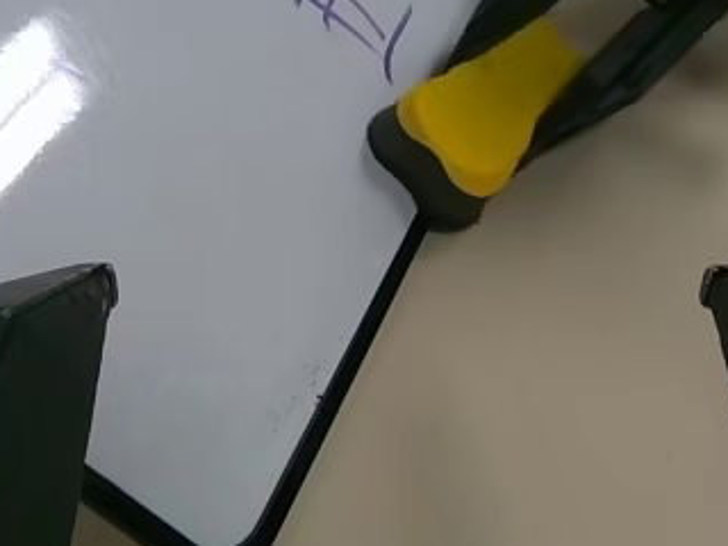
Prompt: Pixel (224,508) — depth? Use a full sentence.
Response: Pixel (224,508) appears at a camera distance of 16.7 cm.

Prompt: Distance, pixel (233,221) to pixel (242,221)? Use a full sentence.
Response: The distance of pixel (233,221) from pixel (242,221) is about 0.2 cm.

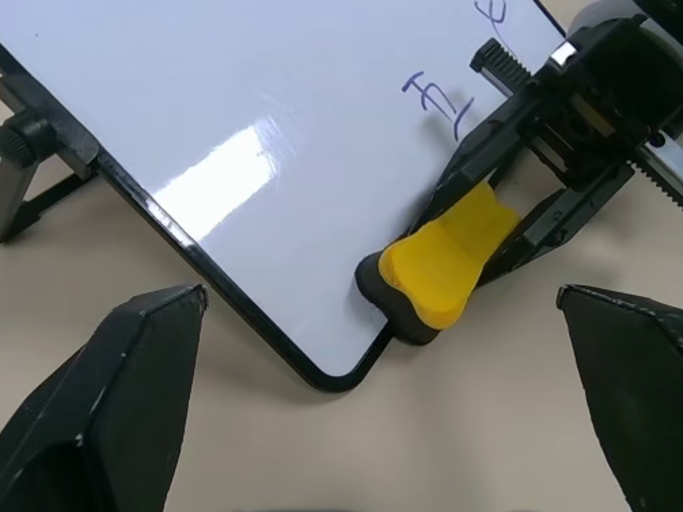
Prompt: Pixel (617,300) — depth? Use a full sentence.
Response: Pixel (617,300) appears at a camera distance of 8.6 cm.

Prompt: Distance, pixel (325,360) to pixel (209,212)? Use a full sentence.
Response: The distance of pixel (325,360) from pixel (209,212) is about 5.8 cm.

